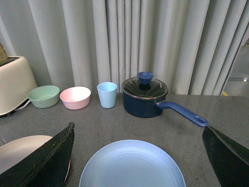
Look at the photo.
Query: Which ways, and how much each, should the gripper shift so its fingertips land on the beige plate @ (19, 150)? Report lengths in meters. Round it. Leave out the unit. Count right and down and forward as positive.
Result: (-0.29, +0.26, +0.20)
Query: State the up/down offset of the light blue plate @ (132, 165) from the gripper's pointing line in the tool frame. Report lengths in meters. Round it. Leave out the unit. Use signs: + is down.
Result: +0.27
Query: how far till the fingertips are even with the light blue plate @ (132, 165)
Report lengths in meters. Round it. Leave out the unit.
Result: 0.17
